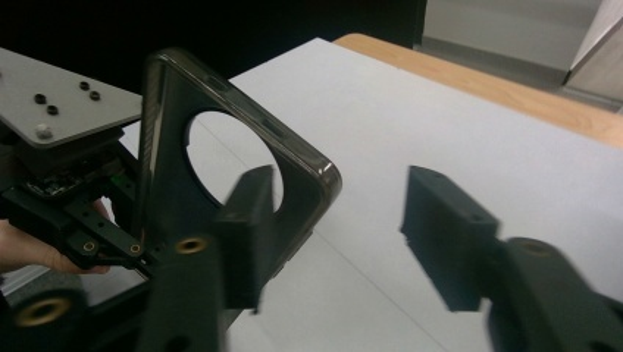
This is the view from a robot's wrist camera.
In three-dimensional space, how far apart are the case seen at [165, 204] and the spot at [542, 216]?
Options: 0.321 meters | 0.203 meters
0.321 meters
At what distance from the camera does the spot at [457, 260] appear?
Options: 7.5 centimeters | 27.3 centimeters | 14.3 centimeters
7.5 centimeters
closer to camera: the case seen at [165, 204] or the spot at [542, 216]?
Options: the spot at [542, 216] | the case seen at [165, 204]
the case seen at [165, 204]
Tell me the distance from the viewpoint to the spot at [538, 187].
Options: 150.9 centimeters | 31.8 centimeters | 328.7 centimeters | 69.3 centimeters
31.8 centimeters
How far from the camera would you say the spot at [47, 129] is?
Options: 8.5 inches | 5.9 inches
5.9 inches
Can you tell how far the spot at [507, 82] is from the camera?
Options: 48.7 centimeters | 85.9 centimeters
48.7 centimeters
